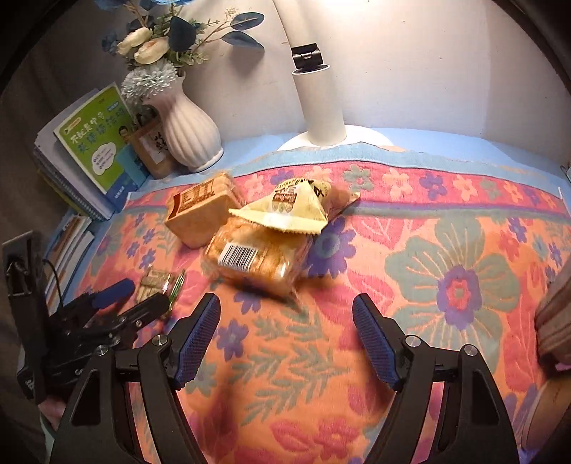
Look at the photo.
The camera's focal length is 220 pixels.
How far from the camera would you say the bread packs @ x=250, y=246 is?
Approximately 15.8 centimeters
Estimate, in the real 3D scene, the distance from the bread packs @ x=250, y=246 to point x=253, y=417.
Approximately 12.4 centimeters
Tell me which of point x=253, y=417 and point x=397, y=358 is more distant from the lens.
Point x=253, y=417
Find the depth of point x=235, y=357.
Approximately 14.3 centimeters
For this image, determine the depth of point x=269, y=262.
Approximately 14.6 centimeters
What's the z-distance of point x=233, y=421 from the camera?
Approximately 11.1 centimeters
